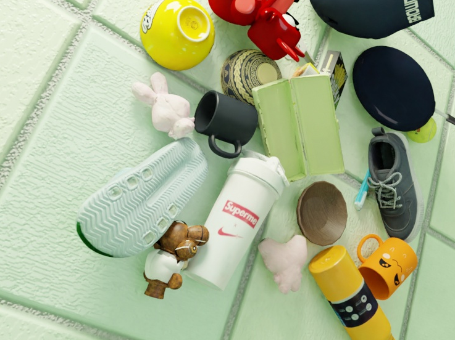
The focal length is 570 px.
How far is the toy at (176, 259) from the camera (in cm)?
81.0
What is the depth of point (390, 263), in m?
1.05
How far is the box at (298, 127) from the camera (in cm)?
96.3
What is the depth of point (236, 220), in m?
0.84
